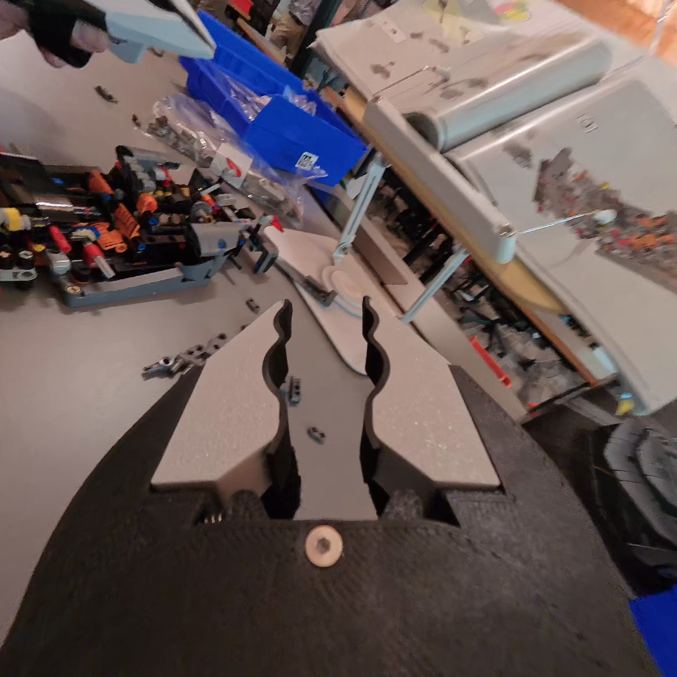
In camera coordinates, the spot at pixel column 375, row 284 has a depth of 19.5 in.
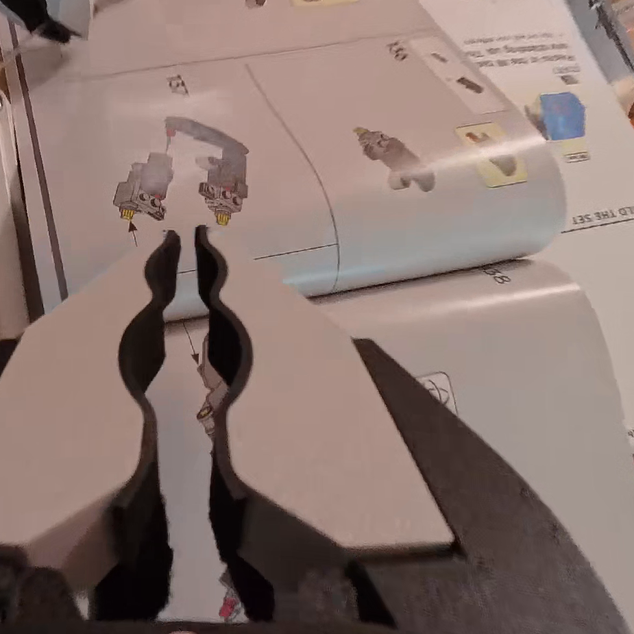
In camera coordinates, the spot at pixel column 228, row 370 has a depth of 4.1 in.
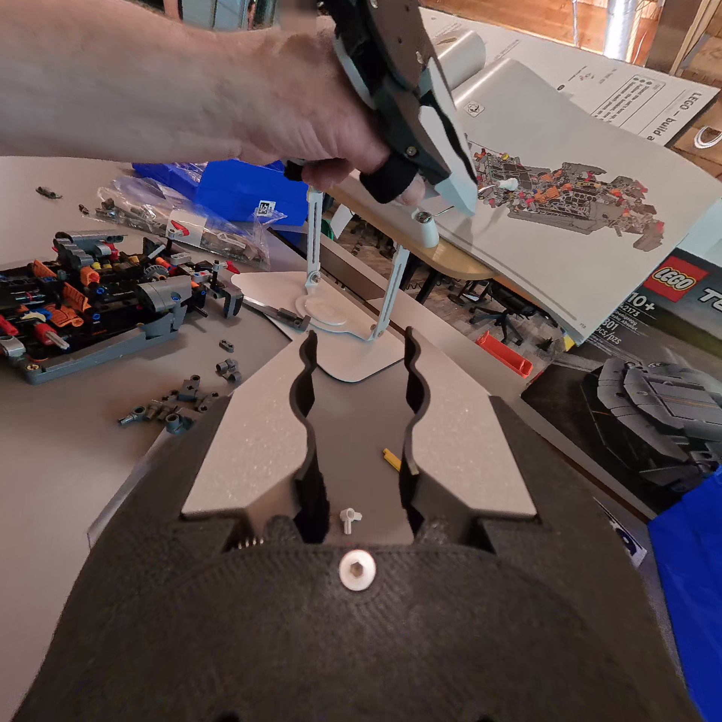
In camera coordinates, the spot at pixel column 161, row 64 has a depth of 5.6 in.
